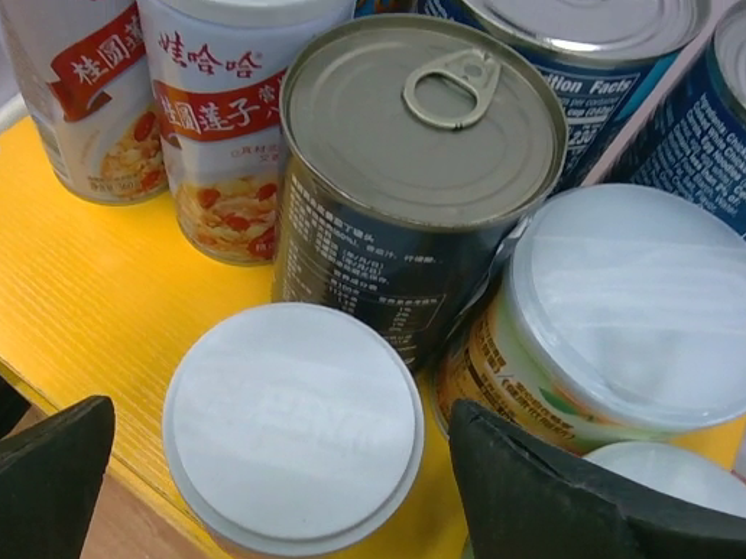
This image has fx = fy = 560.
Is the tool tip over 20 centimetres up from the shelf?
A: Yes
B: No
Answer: B
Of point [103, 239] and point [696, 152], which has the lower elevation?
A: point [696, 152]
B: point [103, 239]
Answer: B
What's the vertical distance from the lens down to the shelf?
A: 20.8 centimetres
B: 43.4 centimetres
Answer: A
